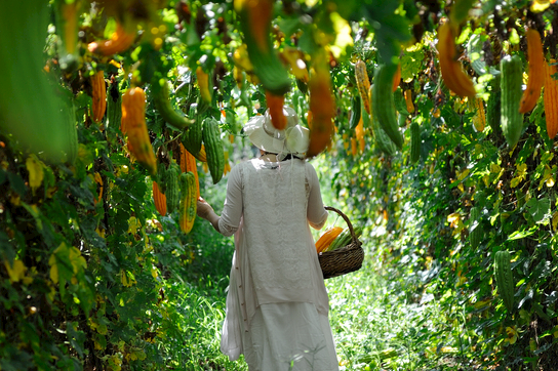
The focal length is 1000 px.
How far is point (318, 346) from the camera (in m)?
4.751
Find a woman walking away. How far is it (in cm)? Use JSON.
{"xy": [277, 271], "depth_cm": 484.1}
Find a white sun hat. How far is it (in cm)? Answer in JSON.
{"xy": [278, 136], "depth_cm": 487.0}
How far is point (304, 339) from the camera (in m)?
4.788
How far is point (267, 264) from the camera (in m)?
4.862
